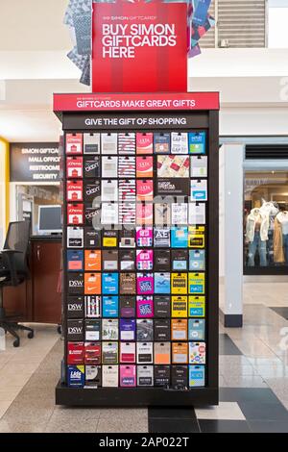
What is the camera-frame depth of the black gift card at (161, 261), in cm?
272.5
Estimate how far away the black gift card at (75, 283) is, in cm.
273.2
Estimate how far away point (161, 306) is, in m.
2.73
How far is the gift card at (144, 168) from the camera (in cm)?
271.1
